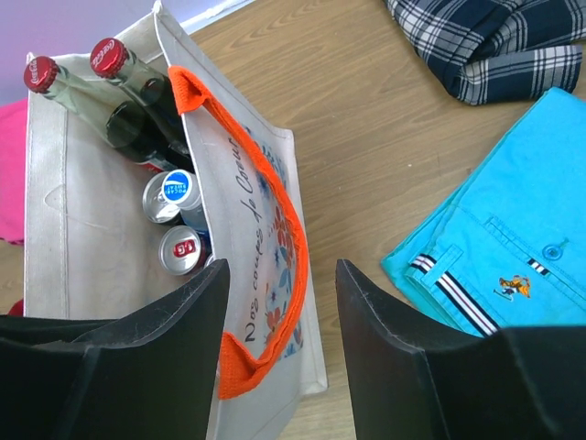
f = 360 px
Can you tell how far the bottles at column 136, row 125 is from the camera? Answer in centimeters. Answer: 33cm
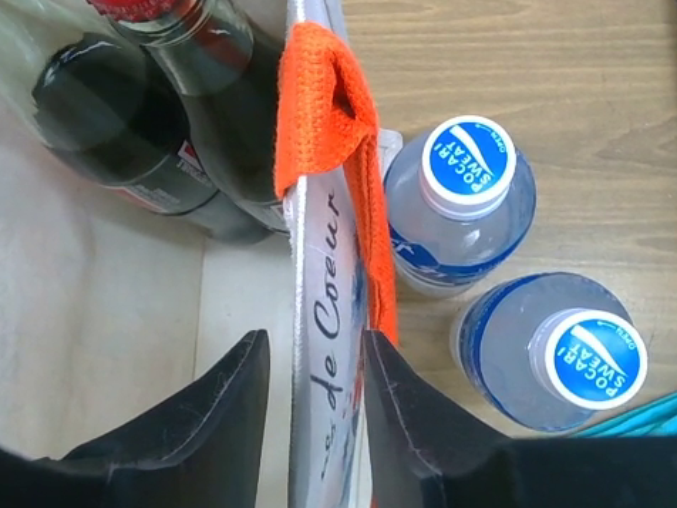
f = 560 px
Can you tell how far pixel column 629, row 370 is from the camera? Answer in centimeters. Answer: 16cm
